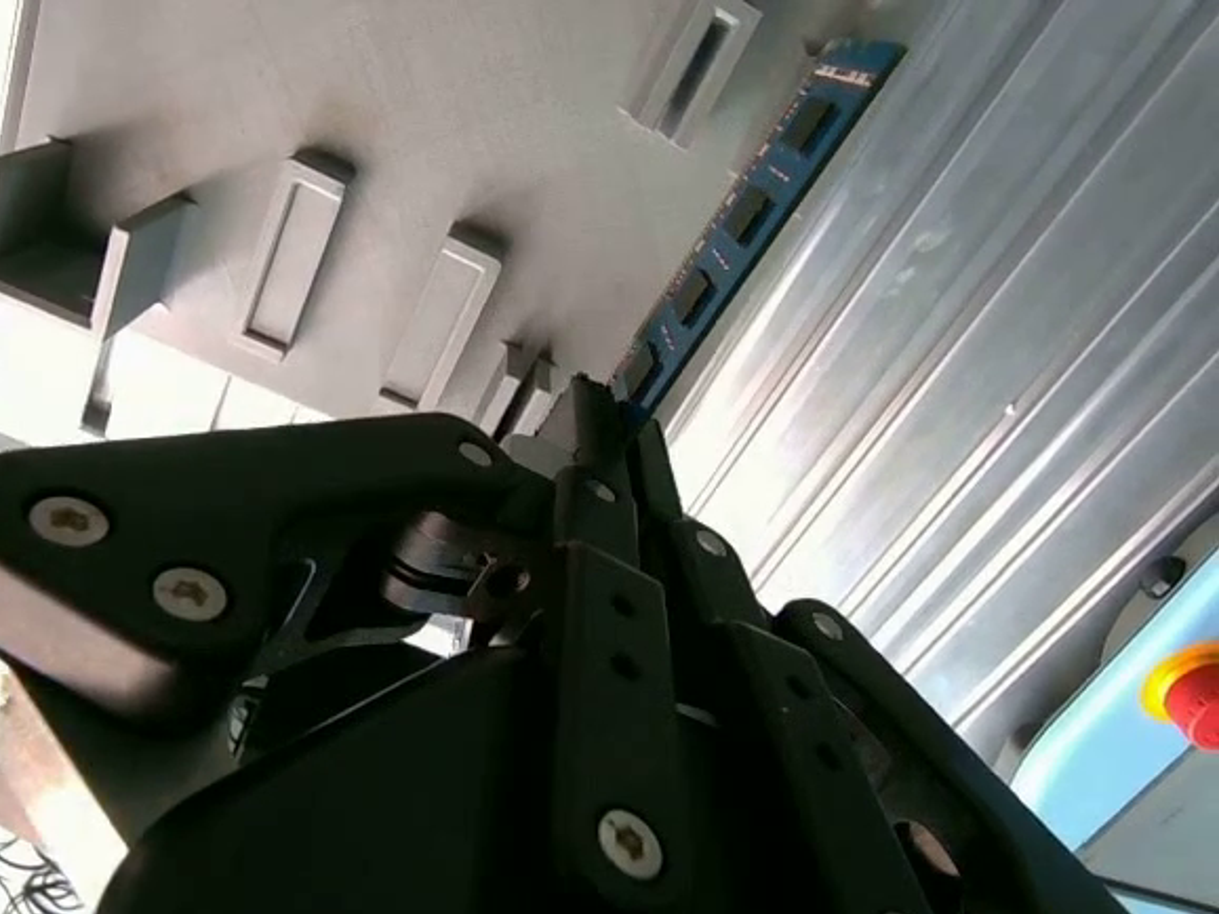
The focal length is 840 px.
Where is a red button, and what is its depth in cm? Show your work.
Location: (1194, 696)
Edges: (1192, 670), (1192, 742)
Size in pixels = 742 - 670 = 72 px
Real size: about 2.4 cm
Depth = focal length * real size / size in pixels = 840 * 2.4 / 72 = 28.0 cm
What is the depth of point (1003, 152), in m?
0.24
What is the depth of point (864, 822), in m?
0.08
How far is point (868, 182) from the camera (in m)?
0.24
